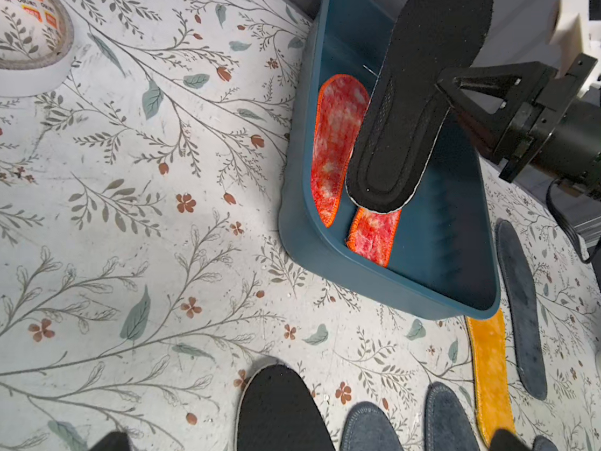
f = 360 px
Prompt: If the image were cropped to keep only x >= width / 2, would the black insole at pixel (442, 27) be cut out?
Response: no

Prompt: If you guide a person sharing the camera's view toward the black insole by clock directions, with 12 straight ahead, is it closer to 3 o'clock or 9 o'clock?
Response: 3 o'clock

